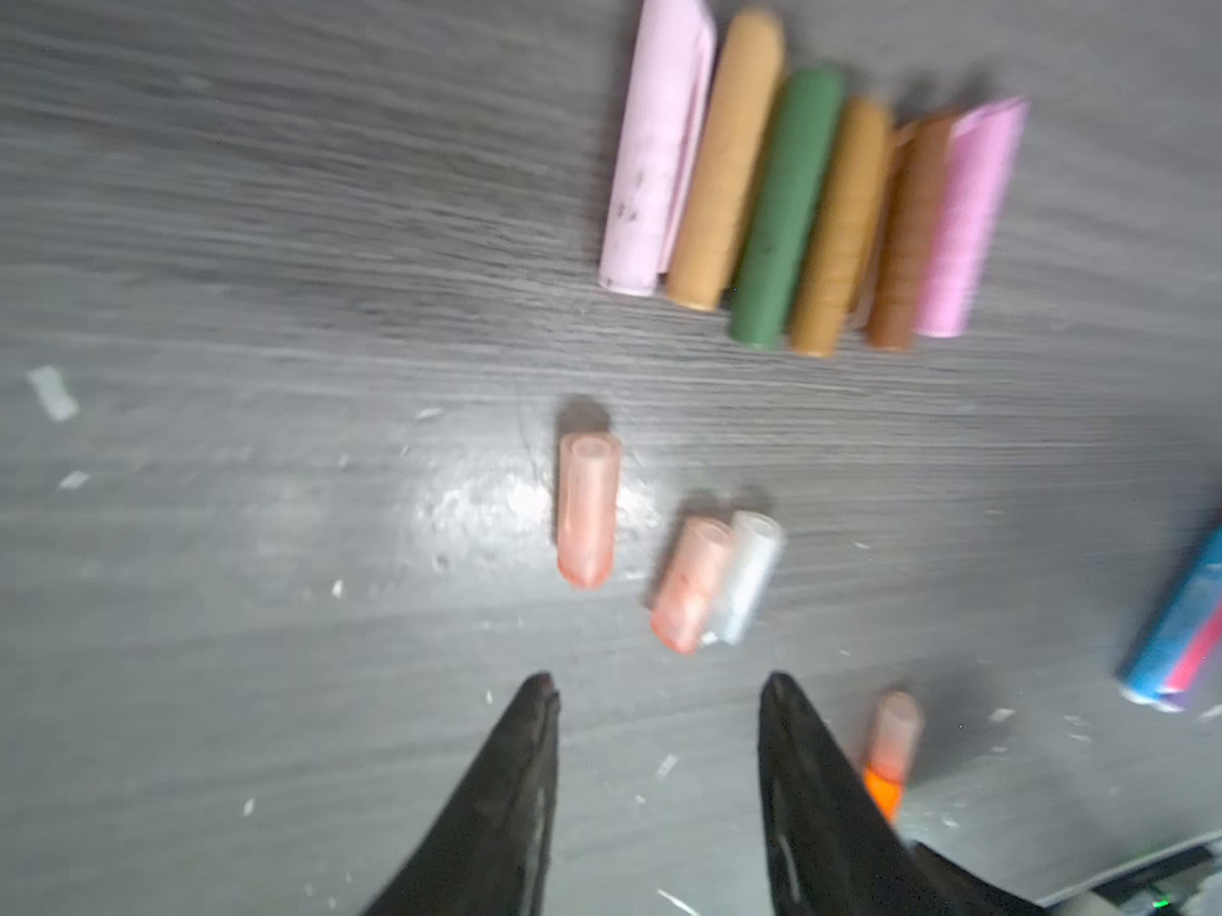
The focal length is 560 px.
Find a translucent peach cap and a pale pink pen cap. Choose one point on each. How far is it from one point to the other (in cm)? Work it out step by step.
Translucent peach cap: pixel (592, 452), depth ≈ 14.1 cm
Pale pink pen cap: pixel (983, 141), depth ≈ 14.3 cm
Difference across the image ≈ 12.3 cm
Depth difference = 14.3 - 14.1 = 0.2 cm
Straight-line distance = √(difference across the image² + depth difference²) = √(12.3² + 0.2²) = 12.3 cm
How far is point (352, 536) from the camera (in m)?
0.139
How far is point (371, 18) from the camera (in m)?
0.104
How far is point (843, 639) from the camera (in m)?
0.219
